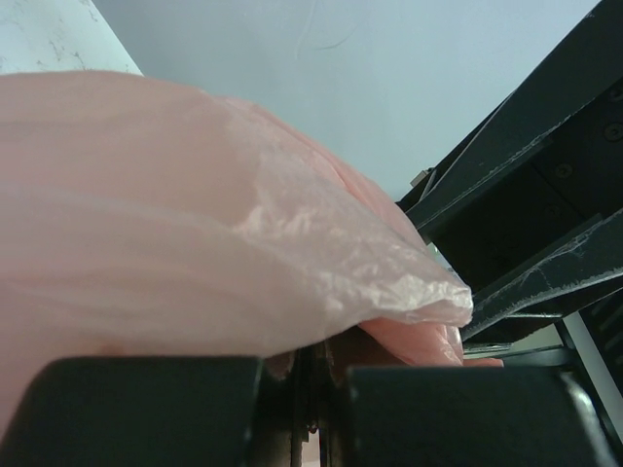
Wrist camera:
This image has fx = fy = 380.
| distance camera to the surface at (551,255) (centimeters) | 11 |
| the surface at (307,48) to the surface at (365,17) dist (centimeters) | 9 |
| depth reading for the surface at (561,288) (centimeters) | 10 |
| the surface at (365,17) camera distance (centimeters) | 51 |
| the surface at (255,80) camera distance (centimeters) | 57 |
